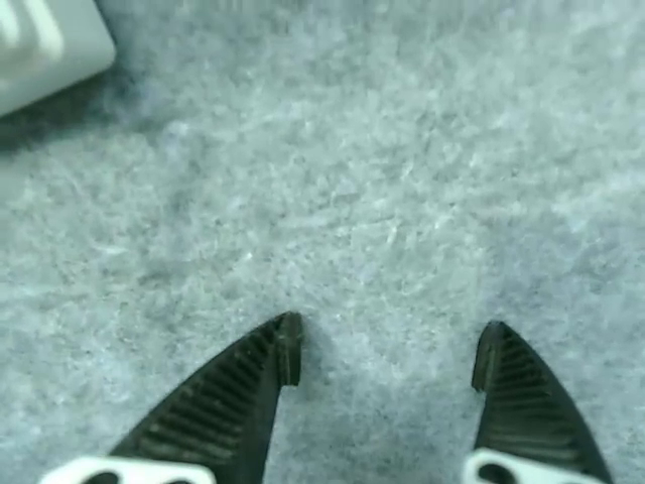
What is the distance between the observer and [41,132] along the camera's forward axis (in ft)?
0.35

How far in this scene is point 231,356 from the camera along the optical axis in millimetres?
99

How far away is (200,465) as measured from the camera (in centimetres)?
7.3

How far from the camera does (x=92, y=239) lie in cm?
11.4

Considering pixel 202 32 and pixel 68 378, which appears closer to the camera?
pixel 202 32

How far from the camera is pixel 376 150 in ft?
0.34

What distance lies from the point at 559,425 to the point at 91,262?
0.11 metres

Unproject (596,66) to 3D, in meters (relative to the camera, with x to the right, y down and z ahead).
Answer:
(0.056, -0.038, 0.098)

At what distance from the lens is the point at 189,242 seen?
0.11 meters

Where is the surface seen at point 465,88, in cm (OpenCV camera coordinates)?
(2.9, -3.4, 10.0)

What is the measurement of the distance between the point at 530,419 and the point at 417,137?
6.3 centimetres

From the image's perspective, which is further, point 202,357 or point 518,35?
point 202,357

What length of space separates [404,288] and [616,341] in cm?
5.5

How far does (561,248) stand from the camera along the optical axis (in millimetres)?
109

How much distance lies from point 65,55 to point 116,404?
0.296 feet

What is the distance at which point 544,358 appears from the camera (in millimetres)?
117

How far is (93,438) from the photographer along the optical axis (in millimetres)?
130

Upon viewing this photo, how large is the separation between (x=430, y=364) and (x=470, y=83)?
7.0 centimetres

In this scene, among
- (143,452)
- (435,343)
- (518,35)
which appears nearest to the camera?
(143,452)

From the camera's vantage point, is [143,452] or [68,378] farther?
[68,378]

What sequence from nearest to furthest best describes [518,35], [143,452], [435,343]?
[143,452], [518,35], [435,343]

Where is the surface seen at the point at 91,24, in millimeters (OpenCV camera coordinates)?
(-50, -45, 94)

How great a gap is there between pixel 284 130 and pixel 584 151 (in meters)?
0.07
